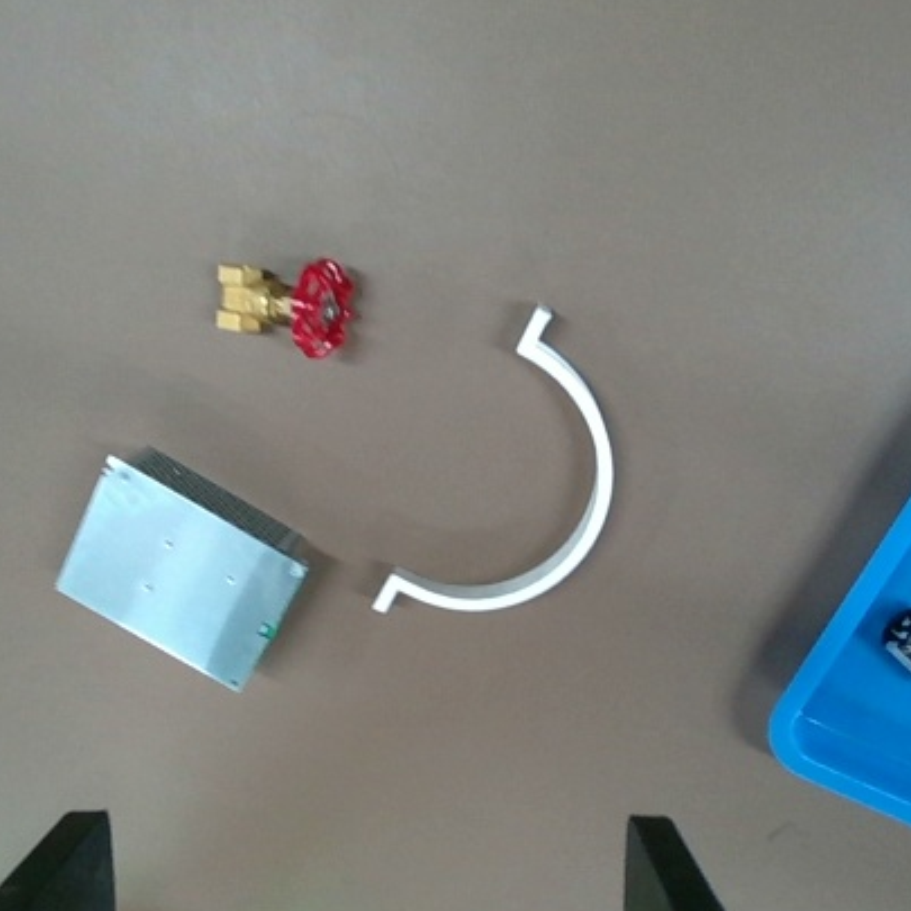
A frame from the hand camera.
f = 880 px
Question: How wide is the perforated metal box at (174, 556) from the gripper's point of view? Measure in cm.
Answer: 13

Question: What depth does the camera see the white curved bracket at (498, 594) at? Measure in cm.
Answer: 51

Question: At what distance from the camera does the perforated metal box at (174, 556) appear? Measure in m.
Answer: 0.51

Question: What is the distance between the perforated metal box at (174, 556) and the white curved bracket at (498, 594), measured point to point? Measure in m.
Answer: 0.19

